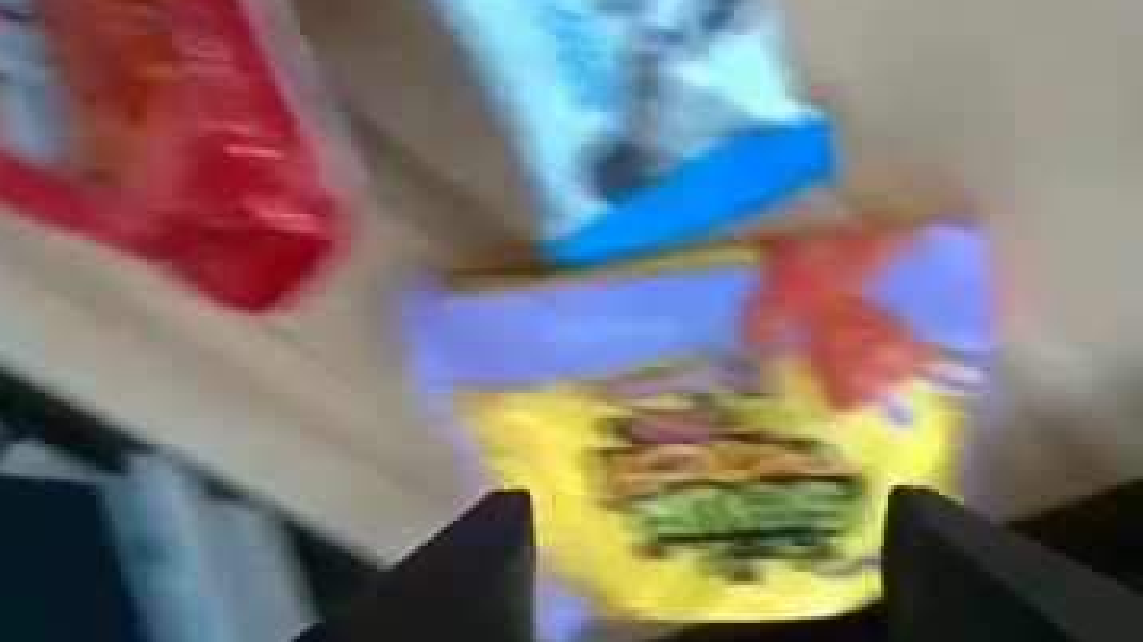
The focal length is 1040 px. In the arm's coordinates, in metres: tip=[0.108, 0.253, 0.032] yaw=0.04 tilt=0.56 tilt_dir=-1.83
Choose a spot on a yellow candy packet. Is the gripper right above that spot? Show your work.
Yellow candy packet: pixel (710, 391)
Going straight down, the gripper lands at: (753, 341)
Offset right in the picture ≈ -0.004 m
Offset up in the picture ≈ -0.011 m
Picture right, in the arm's axes = (cos(yaw), sin(yaw)) = (cos(0.04), sin(0.04)) = (0.999, 0.040)
Picture up, in the arm's axes = (-sin(yaw), cos(yaw)) = (-0.040, 0.999)
Move = offset right × picture right + offset up × picture up = -0.004 × (0.999, 0.040) + (-0.011) × (-0.040, 0.999) = (-0.004, -0.011) m
Target = tip + move = (0.108, 0.253) + (-0.004, -0.011) = (0.104, 0.242) m
Length of the move = √((-0.004)² + (-0.011)²) = 0.012 m
Lined up (within 0.02 m)? 0.012 < 0.02, so yes
